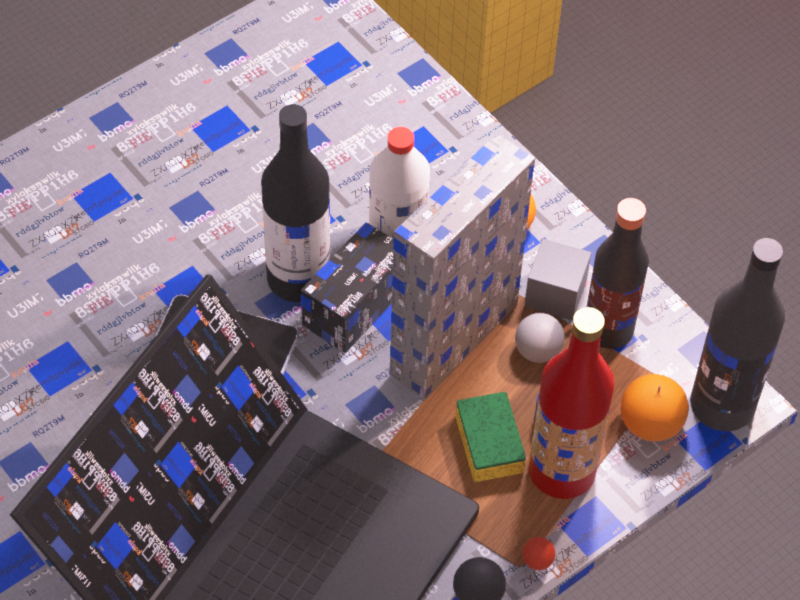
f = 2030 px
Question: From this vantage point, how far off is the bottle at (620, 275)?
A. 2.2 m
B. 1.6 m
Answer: A

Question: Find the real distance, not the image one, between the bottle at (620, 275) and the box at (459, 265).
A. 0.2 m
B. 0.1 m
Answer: A

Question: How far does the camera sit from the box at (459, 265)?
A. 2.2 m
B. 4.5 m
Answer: A

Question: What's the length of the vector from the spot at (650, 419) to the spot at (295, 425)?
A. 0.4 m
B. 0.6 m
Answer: A

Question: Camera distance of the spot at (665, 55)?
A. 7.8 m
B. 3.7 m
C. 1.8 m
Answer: B

